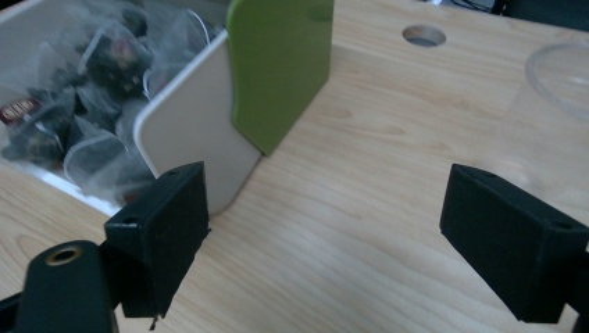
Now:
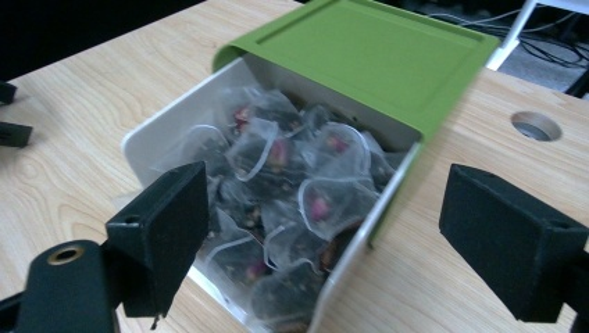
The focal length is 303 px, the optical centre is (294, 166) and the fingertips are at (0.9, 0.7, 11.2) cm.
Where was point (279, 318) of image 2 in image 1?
[128, 186]
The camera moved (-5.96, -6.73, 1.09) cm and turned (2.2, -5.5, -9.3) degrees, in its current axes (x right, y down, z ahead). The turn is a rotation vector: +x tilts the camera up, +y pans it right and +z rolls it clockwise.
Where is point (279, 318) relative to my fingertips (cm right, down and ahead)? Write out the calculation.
Match in image 1: (128, 186)
Lens distortion: small
With the camera's turn undone = (128, 186) rotated by (-2.2, 5.5, 9.3) degrees = (162, 173)
Shift in y = 173 - 318 = -145 px
Pixels from centre = 173 - 166 = 7 px
Depth = (focal length * move down - pixels from centre * move ahead) / shift = (303 * (-6.73) - 7 * 1.09) / (-145) = (-2039.19 - 7.63) / (-145) = -2046.82 / (-145) = 14.1 cm
Right of the camera = (x - centre x) * depth / focal length = (279 - 294) * 14.1 / 303 = -0.7 cm
Down from the camera = (y - centre y) * depth / focal length = (318 - 166) * 14.1 / 303 = 7.1 cm
From the fingertips = (right, down, depth) - fingertips = (-0.7, 7.1, 14.1) - (0.9, 0.7, 11.2) = (-1.6, 6.4, 2.9) cm
Between the fingers? no
